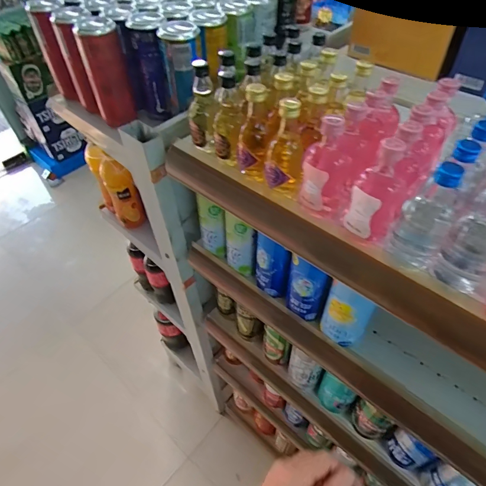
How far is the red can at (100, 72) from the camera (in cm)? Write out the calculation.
Edges: (90, 17), (124, 124)
Real size ~ 17.7 cm
Apparent size = sqrt((124 - 90)**2 + (124 - 17)**2) = 112 px
Focal length ~ 360 px
Depth = focal length * real size / apparent size = 360 * 17.7 / 112 = 56.9 cm
